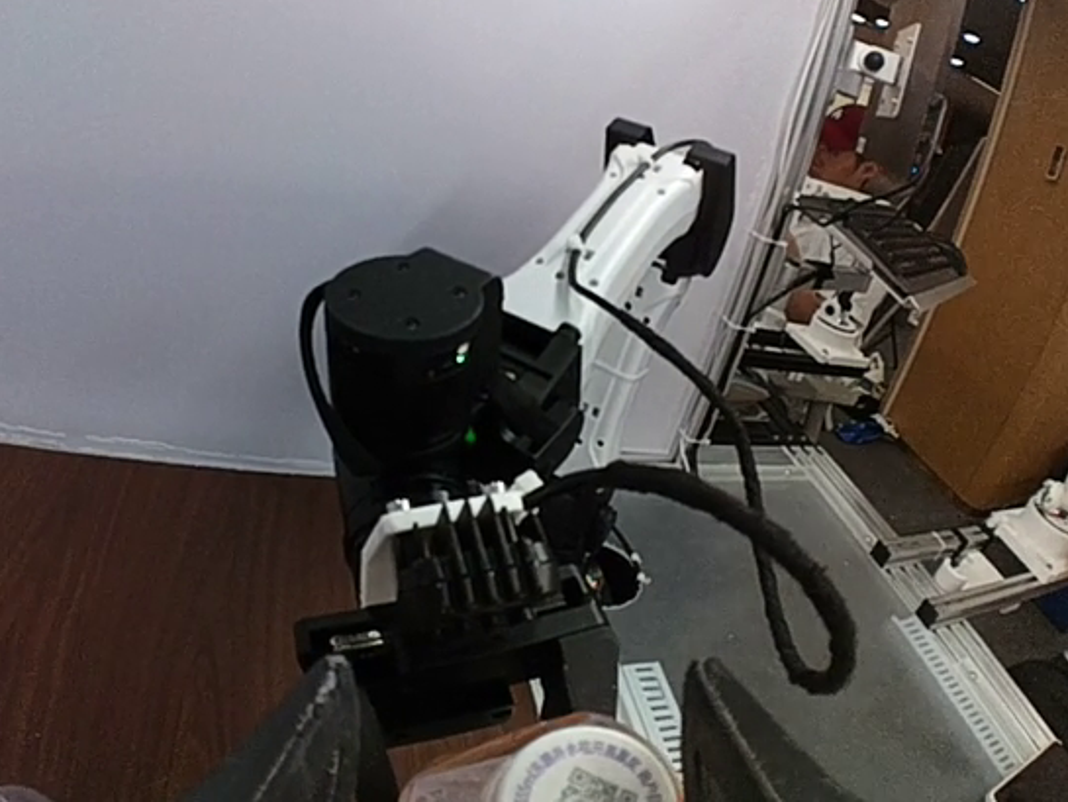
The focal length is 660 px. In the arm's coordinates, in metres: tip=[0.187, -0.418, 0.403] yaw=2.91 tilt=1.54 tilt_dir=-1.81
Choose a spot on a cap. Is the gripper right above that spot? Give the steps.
Cap: pixel (584, 765)
Where the gripper would land: (511, 720)
Error right in the image ≈ 0.012 m
Error up in the image ≈ -0.010 m
Image right, in the arm's axes = (cos(yaw), sin(yaw)) = (cos(2.91), sin(2.91)) = (-0.973, 0.230)
Image up, in the arm's axes = (-sin(yaw), cos(yaw)) = (-0.230, -0.973)
Move = error right · image right + error up · image up = 0.012 · (-0.973, 0.230) + (-0.010) · (-0.230, -0.973) = (-0.009, 0.012) m
Target = tip + move = (0.187, -0.418) + (-0.009, 0.012) = (0.178, -0.406) m
Length of the move = √((-0.009)² + 0.012²) = 0.015 m
Lined up (within 0.02 m)? 0.015 < 0.02, so yes
